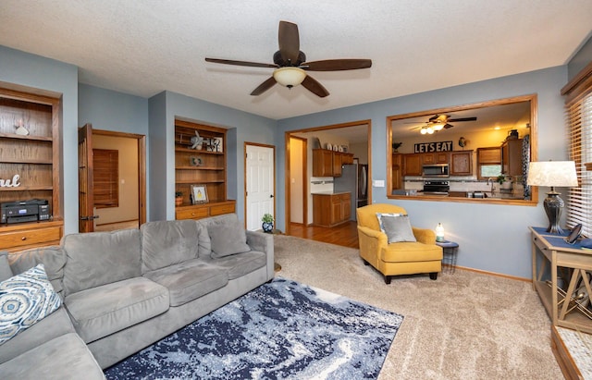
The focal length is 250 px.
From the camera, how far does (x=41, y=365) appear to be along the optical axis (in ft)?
3.85

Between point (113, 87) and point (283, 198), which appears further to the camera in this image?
point (283, 198)

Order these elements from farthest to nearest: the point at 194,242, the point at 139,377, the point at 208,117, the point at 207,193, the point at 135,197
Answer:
the point at 135,197 → the point at 207,193 → the point at 208,117 → the point at 194,242 → the point at 139,377

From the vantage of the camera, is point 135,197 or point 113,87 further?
point 135,197

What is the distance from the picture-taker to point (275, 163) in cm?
584

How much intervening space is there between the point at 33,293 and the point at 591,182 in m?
4.59

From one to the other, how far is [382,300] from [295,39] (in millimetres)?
2634

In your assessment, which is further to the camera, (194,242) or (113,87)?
(113,87)

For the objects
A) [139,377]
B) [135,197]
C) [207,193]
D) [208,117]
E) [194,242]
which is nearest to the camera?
[139,377]

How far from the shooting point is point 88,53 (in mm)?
2695

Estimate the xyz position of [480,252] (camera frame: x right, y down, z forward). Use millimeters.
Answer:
(2579, 879, 3506)

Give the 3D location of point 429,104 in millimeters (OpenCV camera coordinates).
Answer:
(2059, -1325, 3863)

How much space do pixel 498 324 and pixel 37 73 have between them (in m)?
5.27

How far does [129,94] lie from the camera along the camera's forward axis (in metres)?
4.06

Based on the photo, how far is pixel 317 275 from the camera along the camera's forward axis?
340 cm

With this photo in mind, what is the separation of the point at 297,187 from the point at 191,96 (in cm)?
359

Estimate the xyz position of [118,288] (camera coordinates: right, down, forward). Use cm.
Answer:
(-142, 79, 201)

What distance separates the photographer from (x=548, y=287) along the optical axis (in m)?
2.73

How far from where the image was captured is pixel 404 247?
10.3ft

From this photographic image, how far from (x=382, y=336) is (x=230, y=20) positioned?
2935mm

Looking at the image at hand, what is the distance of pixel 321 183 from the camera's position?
721 centimetres

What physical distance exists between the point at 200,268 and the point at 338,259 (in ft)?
7.52

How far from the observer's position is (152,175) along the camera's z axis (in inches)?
167
